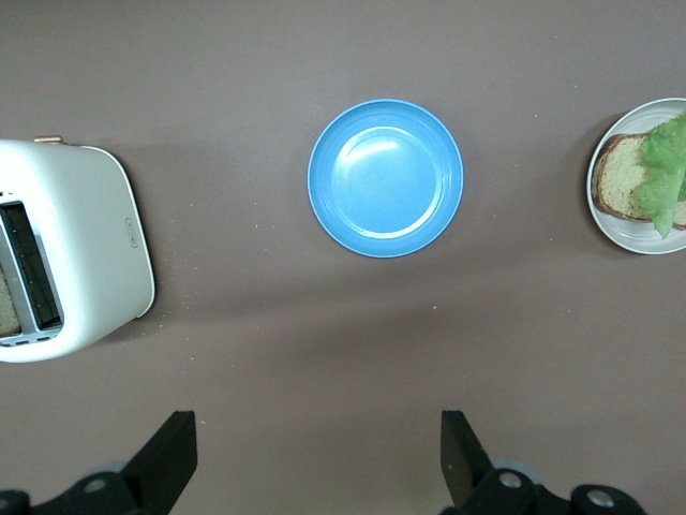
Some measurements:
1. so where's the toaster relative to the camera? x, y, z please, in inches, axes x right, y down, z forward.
-10.7, -0.2, 16.3
